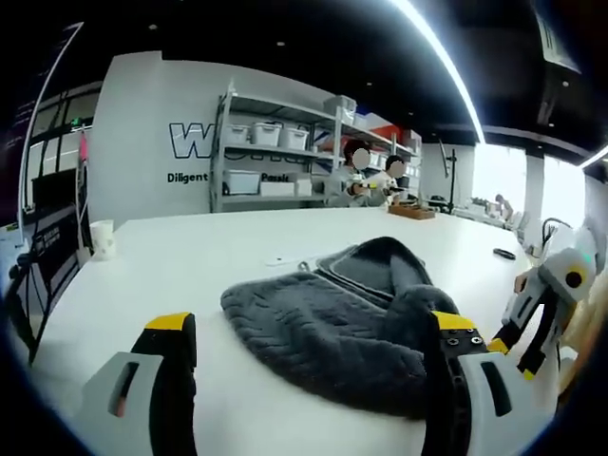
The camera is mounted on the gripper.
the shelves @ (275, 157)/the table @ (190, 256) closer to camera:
table
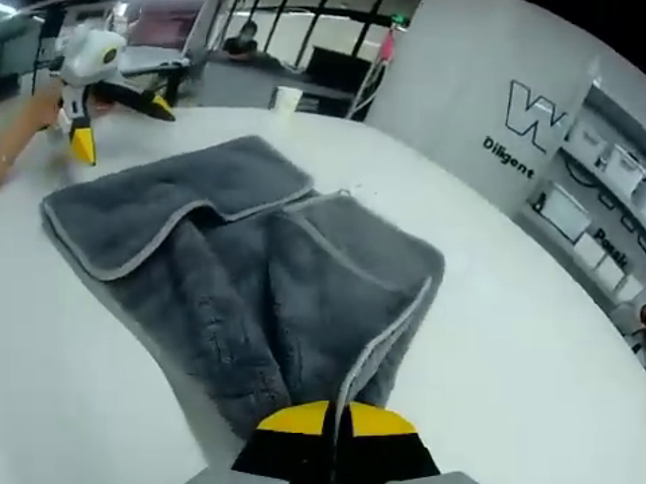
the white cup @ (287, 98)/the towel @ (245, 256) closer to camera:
towel
